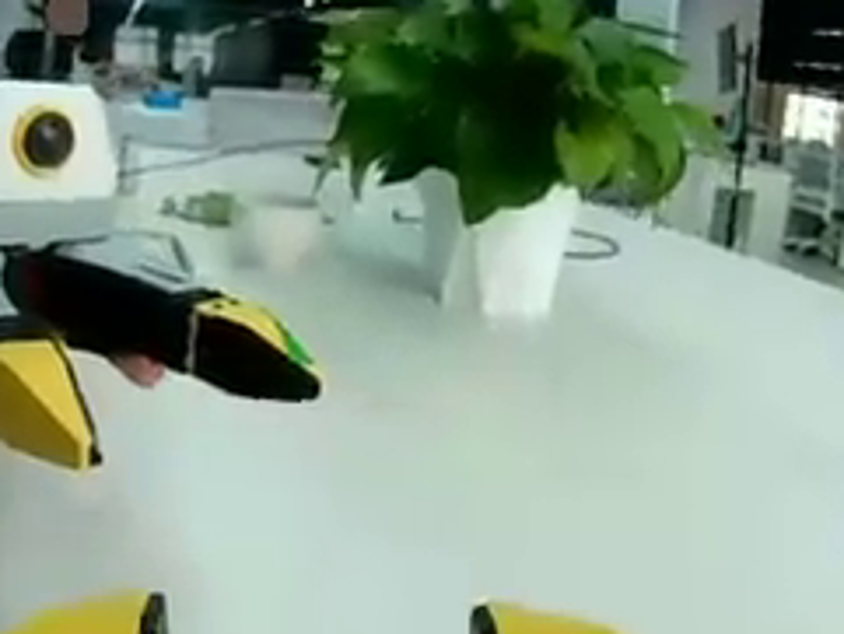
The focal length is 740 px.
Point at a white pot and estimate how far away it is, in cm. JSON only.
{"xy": [492, 267], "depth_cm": 66.8}
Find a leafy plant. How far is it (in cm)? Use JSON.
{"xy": [499, 85], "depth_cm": 57.5}
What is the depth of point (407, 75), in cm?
56.5
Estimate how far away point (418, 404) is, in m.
0.475
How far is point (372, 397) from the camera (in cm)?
48.2
